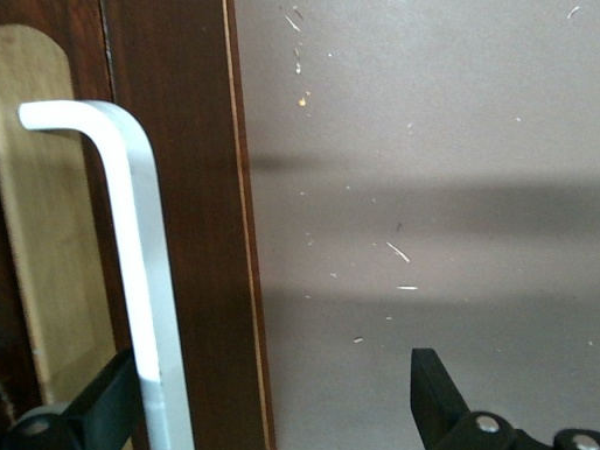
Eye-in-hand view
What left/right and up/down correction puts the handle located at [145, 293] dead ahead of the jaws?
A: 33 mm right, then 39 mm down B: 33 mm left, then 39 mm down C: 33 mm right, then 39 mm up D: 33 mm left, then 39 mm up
D: 33 mm left, then 39 mm up
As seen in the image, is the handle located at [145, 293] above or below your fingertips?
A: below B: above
B: above
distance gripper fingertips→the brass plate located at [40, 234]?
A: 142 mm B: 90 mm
B: 90 mm
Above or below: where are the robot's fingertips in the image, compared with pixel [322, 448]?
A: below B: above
B: above
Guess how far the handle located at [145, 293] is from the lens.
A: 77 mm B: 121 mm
B: 121 mm
